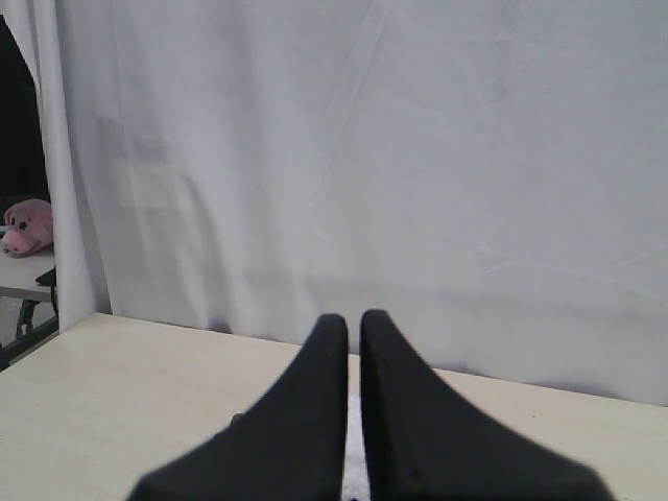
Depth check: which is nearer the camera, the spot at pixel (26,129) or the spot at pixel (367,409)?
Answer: The spot at pixel (367,409)
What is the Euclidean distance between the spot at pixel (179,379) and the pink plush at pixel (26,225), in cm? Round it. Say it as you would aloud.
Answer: Seventy-five centimetres
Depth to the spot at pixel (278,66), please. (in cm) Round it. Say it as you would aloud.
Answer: Sixty-seven centimetres
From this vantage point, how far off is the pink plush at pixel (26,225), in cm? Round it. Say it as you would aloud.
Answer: One hundred twenty-five centimetres
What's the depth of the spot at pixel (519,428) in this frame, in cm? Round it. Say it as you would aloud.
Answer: Sixty-three centimetres
